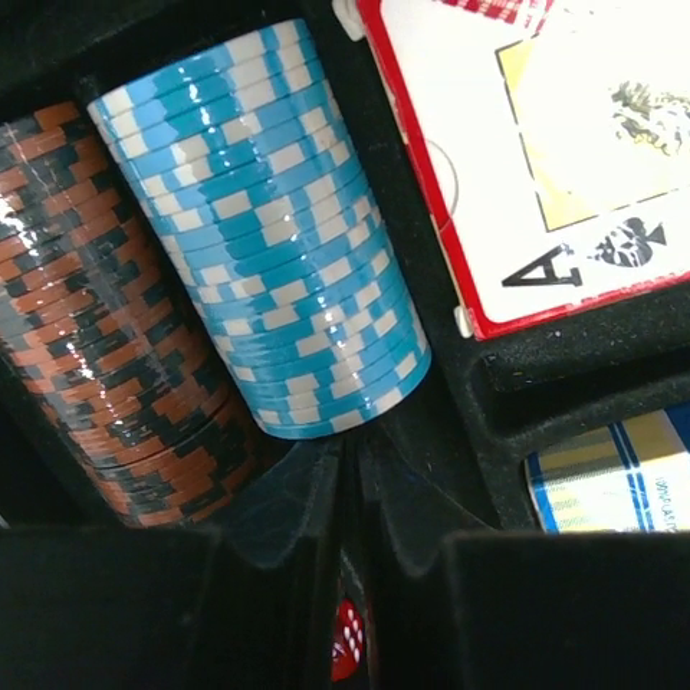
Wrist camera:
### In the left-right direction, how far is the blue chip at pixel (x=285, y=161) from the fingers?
Left: 9 mm

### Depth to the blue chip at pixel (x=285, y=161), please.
97 mm

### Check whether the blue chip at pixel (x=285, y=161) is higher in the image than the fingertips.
Yes

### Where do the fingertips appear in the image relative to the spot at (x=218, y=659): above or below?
Above

